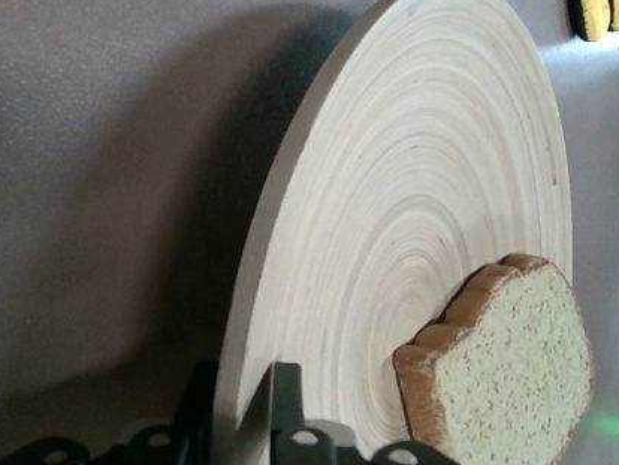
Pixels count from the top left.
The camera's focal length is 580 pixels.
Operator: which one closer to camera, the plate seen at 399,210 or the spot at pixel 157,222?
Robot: the spot at pixel 157,222
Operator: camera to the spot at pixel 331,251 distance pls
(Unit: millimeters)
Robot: 195 mm
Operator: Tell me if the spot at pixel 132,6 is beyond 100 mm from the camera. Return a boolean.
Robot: true
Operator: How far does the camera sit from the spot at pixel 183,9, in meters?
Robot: 0.169 m
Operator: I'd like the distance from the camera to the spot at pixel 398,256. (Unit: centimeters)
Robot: 24.2 cm
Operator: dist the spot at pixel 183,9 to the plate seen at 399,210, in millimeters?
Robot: 116 mm
